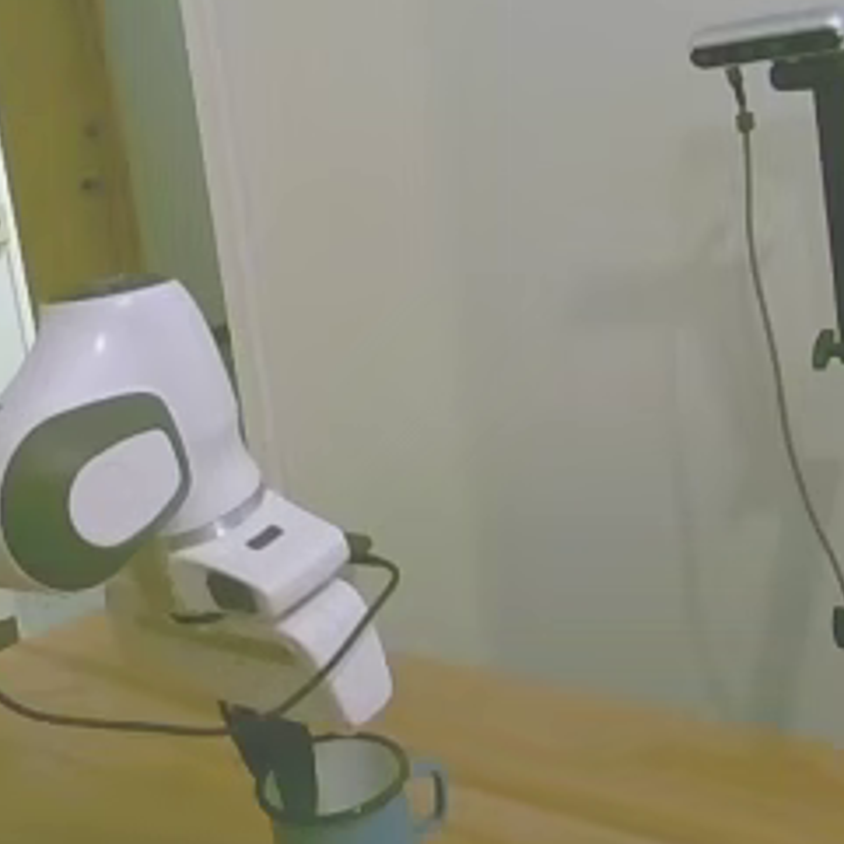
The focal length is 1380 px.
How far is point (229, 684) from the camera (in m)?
0.783
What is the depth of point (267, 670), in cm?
74.8
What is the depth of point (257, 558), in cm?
71.0
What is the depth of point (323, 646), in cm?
70.5
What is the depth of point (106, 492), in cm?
64.2
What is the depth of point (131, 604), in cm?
82.2
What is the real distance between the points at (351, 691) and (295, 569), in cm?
7.2
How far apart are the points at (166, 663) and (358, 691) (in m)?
0.152
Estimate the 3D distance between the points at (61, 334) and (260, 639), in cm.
19.7
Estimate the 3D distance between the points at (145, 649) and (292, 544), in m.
0.163
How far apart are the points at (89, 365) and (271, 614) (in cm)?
15.4
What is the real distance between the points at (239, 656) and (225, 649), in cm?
1.1
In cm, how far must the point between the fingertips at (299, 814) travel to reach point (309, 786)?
2.4
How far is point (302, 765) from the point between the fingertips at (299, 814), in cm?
4.1
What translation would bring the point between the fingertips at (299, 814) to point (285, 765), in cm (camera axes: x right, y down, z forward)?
-0.7, -3.8, -3.5
